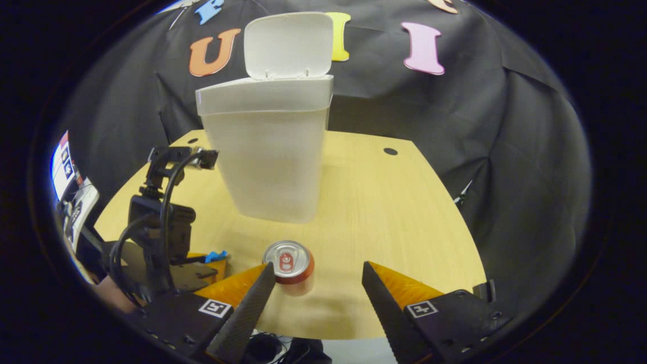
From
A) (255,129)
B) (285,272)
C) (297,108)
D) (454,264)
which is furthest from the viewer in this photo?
(454,264)

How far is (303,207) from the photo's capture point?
34.0cm

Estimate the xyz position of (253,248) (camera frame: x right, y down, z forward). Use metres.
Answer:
(-0.135, 0.145, 0.309)

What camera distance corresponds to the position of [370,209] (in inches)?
16.02

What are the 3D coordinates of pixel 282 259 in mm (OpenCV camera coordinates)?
(-49, 106, 195)

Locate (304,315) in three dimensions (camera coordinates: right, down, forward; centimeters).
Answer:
(-2.9, 23.9, 21.1)

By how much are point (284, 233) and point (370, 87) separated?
634 mm

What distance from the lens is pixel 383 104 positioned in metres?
0.63

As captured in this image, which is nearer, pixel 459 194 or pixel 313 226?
pixel 313 226

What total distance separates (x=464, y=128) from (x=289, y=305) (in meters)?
0.91

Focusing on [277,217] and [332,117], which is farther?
[332,117]

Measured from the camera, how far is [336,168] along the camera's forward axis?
1.749ft

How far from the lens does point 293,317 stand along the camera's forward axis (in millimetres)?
205

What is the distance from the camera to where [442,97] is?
0.54 metres

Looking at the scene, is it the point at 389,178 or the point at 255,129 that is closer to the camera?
the point at 255,129

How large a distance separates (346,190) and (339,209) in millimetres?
74

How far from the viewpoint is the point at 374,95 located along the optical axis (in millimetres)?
603

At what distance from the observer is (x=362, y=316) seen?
0.21 meters

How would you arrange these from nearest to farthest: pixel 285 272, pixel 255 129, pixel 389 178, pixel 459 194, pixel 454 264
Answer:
pixel 285 272
pixel 255 129
pixel 454 264
pixel 389 178
pixel 459 194

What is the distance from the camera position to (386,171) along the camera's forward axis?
1.754ft

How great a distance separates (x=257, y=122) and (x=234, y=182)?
145 millimetres

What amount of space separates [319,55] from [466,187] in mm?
980

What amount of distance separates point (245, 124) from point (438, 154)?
80.2 centimetres
